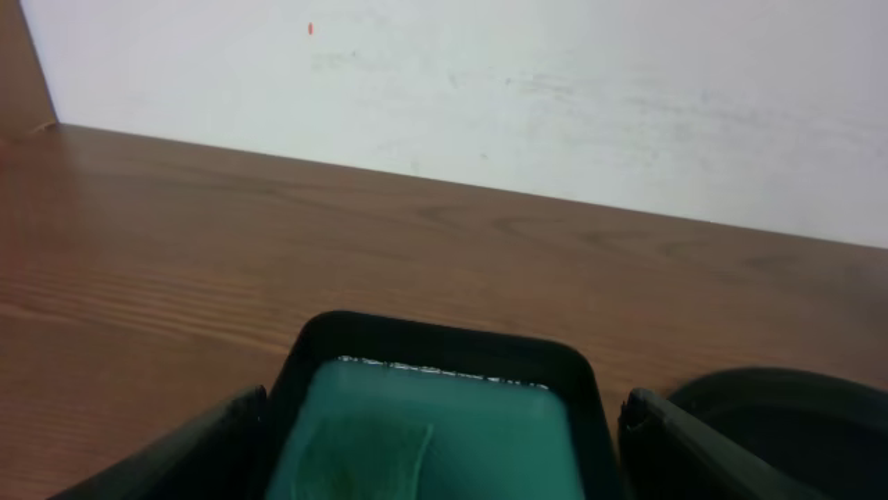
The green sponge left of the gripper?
yes
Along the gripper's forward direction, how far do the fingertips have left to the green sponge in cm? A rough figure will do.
10
